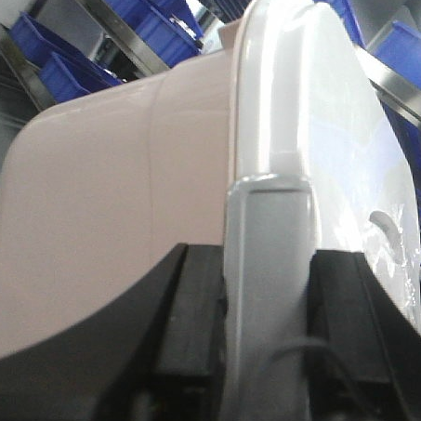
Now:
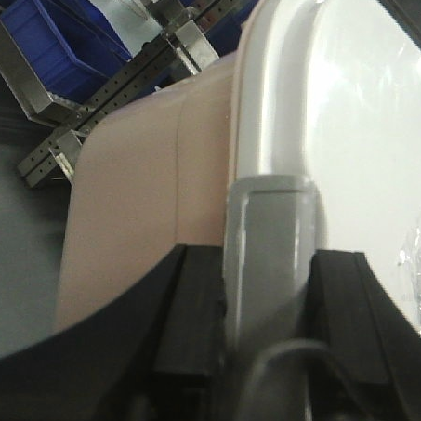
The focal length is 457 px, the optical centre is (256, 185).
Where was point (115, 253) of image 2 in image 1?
[0, 293]
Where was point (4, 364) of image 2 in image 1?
on the gripper
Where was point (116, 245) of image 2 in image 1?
[1, 288]
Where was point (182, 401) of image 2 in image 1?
on the gripper
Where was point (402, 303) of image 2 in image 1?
hidden
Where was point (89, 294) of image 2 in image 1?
out of view
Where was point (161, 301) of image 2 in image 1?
on the gripper
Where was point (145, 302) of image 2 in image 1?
on the gripper
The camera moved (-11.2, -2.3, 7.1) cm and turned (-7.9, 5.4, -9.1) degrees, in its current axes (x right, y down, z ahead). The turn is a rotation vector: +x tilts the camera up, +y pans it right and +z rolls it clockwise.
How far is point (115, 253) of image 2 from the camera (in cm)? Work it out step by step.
Match in image 1: (0, 293)
Lens distortion: small
Corrected for the turn = (0, 293) rotated by (7.9, -5.4, 9.1) degrees = (-64, 186)
Disparity in x = -64 - 115 = -179 px
Pixels from centre = -64 - 256 = -320 px
Depth = (focal length * move right - pixels from centre * move ahead) / disparity = (457 * (-11.2) - (-320) * 7.1) / (-179) = (-5118.4 - (-2272)) / (-179) = -2846.4 / (-179) = 15.9 cm
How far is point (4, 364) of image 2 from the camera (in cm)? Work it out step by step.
Match in image 1: it moves with the camera, so can't triangulate
Depth by eye: about 6.2 cm
